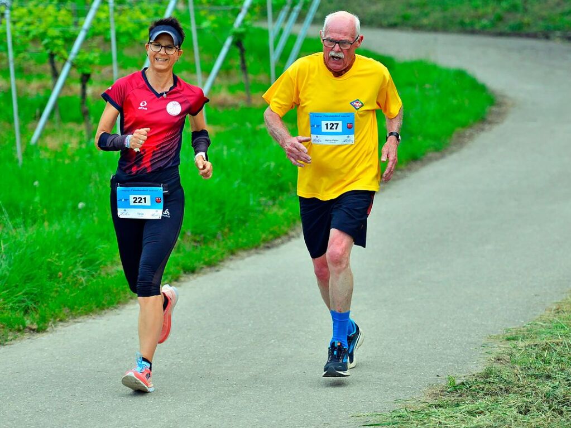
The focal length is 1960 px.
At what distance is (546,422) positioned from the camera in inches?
380

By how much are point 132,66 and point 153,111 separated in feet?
90.9

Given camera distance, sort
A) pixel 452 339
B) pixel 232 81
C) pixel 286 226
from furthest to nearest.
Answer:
1. pixel 232 81
2. pixel 286 226
3. pixel 452 339

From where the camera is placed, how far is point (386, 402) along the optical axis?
1070 cm

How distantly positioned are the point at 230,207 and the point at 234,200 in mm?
235

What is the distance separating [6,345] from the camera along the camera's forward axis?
44.3ft

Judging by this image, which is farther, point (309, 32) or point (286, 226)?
point (309, 32)

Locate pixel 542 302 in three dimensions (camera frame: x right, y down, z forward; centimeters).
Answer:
(203, 69, 1546)

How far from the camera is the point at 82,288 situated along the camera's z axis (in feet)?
51.8

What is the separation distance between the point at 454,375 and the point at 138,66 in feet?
90.3

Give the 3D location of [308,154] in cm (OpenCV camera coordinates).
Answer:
(14, -36, 1200)

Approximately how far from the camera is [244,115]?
102 ft

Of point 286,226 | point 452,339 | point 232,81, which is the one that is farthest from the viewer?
point 232,81

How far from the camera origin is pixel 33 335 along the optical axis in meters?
14.0

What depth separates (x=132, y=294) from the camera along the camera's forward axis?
16.0 m

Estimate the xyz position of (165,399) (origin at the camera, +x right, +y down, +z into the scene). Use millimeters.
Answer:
(-671, 1036, 10984)

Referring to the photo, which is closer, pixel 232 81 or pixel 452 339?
pixel 452 339

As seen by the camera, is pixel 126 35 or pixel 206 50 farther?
pixel 206 50

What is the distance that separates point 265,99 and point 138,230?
1.31 meters

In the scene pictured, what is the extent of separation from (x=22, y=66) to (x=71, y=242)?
2282cm

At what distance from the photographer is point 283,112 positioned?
1230 centimetres

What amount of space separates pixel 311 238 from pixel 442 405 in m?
2.34

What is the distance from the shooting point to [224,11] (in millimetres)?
42937
